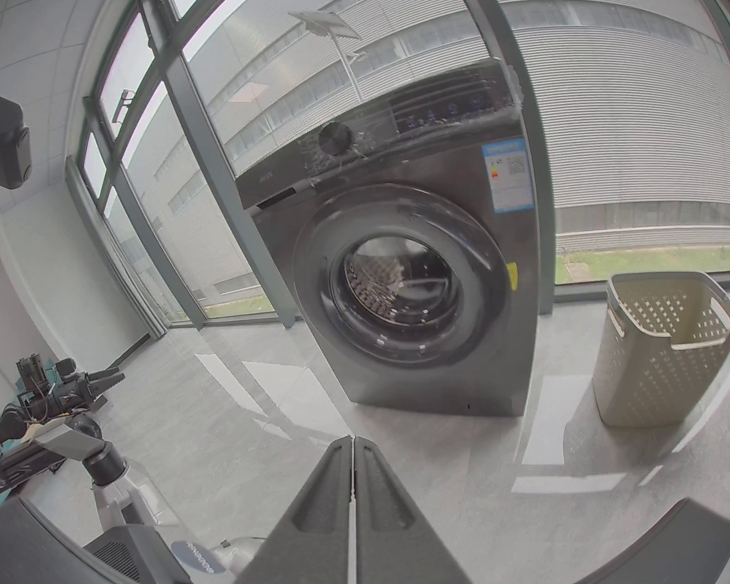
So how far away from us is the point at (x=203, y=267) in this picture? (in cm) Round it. 189 centimetres.
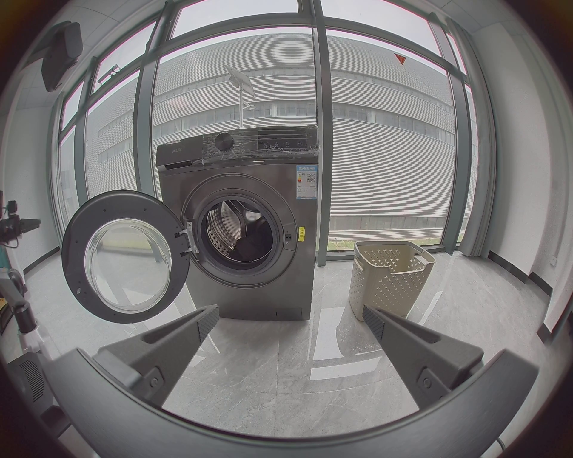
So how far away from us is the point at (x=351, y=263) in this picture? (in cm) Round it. 122 centimetres.
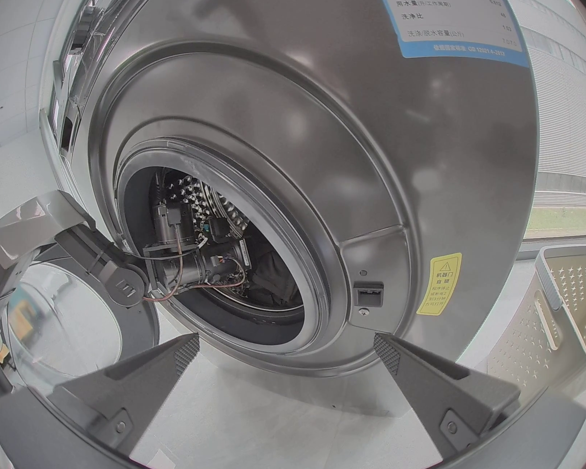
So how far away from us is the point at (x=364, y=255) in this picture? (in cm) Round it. 12 centimetres.
